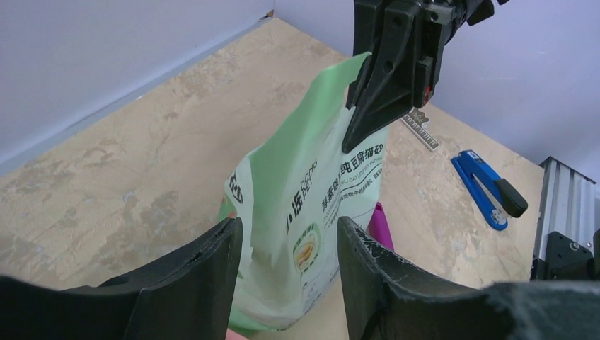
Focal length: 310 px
<question>Report the distance the purple scoop lies ahead of the fingertips along the gripper's heading. A rough figure will do. Tell me briefly.</question>
<answer>6 inches.</answer>
<question>what sideways move puts the gripper in line with the purple scoop? A rough figure will do. Tell me briefly.</question>
<answer>4 inches to the right, roughly.</answer>
<question>from the fingertips, is the bag @ 290,236 under 2.8 inches away
Answer yes or no.</question>
<answer>yes</answer>
